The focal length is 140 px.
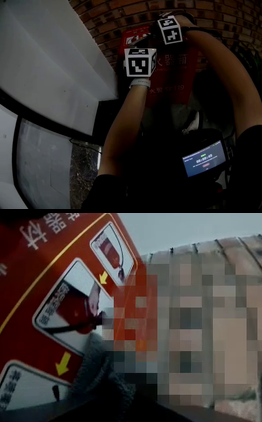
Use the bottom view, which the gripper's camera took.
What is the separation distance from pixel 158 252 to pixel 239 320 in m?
0.289

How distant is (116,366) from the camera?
0.327 ft

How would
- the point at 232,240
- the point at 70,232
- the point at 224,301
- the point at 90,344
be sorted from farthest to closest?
the point at 232,240
the point at 224,301
the point at 90,344
the point at 70,232

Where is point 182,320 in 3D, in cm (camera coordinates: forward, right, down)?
(20.6, 7.9, 0.5)

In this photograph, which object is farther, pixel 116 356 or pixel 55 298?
pixel 116 356

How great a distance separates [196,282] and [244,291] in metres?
0.085

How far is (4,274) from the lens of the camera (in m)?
0.049

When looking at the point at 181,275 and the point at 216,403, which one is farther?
the point at 181,275

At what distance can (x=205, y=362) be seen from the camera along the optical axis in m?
0.155

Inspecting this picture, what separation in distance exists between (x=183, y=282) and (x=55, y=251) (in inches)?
9.28

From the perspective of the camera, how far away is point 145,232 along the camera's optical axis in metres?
0.343

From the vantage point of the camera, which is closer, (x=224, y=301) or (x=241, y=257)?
(x=224, y=301)

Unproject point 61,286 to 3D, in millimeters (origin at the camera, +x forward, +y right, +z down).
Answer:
(80, -44, -20)

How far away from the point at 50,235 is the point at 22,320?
0.186ft

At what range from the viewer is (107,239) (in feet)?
0.426

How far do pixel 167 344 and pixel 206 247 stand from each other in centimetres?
27.3

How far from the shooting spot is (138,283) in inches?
7.26

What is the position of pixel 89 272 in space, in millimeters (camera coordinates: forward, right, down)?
(104, -33, -36)

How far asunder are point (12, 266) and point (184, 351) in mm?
192

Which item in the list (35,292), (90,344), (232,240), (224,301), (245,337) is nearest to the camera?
(35,292)

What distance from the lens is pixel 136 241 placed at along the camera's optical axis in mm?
368

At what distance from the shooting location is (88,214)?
106mm

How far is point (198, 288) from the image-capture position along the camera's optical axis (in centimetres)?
23.3
